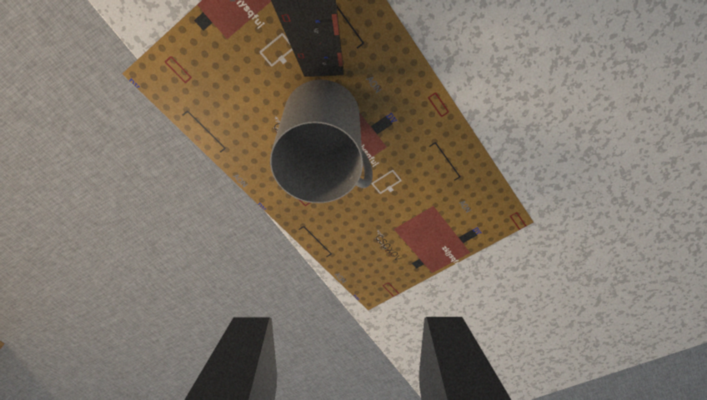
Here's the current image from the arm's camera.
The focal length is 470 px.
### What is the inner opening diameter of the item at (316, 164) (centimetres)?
9

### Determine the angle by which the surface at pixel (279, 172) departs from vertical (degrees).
0

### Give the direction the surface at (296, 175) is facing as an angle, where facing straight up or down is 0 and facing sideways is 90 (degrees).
90

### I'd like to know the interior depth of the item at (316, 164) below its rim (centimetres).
12

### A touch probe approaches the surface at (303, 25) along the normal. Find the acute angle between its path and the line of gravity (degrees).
57

